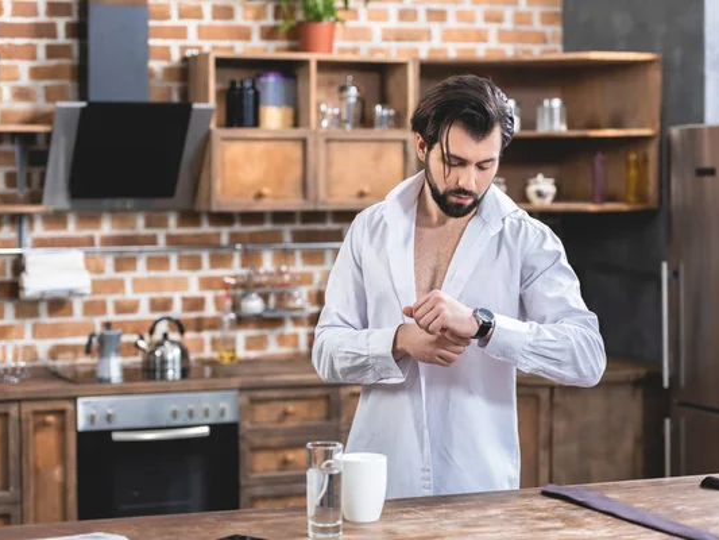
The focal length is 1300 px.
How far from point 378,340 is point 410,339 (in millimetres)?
92

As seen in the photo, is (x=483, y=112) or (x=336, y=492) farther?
(x=483, y=112)

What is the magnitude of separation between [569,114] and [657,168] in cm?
63

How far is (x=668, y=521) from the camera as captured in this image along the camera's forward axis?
2457 mm

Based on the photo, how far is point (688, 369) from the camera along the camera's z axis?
16.3ft

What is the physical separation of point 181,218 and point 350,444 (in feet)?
8.42

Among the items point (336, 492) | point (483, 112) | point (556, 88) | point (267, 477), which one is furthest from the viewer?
point (556, 88)

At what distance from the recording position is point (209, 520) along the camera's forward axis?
8.20 feet

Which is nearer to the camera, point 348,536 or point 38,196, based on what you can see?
point 348,536

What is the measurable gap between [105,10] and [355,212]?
1386 millimetres

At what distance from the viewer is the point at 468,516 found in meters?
2.52

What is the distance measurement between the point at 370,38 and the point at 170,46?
34.7 inches

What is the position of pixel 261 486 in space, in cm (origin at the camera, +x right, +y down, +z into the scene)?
(-37, 81, 488)

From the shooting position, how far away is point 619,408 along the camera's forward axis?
5.24 meters

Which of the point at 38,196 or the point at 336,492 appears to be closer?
the point at 336,492

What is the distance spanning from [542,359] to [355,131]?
8.43 feet

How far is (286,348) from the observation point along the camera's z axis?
5590 millimetres

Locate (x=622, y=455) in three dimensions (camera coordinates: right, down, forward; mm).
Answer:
(1065, 751, 5260)

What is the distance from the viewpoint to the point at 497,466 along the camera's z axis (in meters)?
2.95

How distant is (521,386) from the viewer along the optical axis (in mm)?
5133

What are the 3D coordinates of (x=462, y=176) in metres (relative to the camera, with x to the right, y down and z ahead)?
(0.22, -0.20, 2.84)

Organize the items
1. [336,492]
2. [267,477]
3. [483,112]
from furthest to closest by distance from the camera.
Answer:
[267,477], [483,112], [336,492]

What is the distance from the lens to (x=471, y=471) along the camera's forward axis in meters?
2.95
